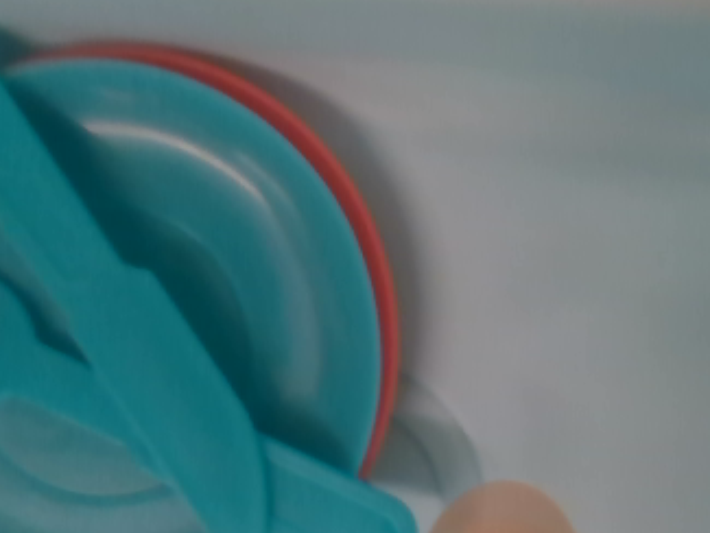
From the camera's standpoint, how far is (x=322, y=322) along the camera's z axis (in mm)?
226

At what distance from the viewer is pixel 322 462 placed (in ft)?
0.736

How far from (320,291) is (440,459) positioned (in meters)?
0.038

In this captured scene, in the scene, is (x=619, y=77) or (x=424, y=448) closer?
(x=619, y=77)

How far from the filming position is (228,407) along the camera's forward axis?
0.222 meters

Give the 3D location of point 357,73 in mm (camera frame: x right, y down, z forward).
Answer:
(0, -33, 230)

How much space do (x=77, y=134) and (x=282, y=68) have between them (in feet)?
0.118

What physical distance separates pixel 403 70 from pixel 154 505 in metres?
0.086

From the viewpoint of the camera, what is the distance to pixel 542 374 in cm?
23.3

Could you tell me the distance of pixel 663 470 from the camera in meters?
0.230

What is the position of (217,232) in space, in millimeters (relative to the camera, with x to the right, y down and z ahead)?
(-23, -6, 230)

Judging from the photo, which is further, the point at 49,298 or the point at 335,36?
the point at 49,298

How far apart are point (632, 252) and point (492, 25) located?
0.060 meters

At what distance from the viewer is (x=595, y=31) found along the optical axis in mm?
184

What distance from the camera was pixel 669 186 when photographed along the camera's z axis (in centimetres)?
22.7

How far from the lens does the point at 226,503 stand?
8.76 inches

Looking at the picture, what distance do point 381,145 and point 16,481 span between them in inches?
3.37

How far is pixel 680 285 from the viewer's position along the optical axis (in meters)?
0.228

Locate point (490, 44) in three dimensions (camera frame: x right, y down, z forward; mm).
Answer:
(21, -34, 202)

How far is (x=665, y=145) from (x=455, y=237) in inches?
1.57

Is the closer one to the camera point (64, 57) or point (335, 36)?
point (335, 36)
